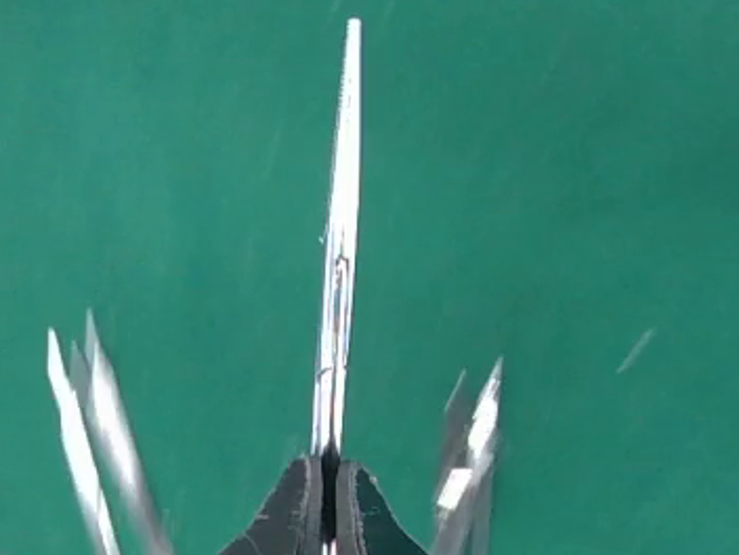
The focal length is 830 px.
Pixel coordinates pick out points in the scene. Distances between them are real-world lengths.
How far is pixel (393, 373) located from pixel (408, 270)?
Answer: 3.8 cm
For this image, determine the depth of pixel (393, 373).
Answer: 29.5 cm
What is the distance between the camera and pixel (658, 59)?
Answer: 23.7 cm
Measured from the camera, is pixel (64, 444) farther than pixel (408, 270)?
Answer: yes
